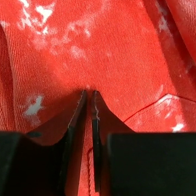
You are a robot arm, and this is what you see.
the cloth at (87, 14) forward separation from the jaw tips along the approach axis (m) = 0.03
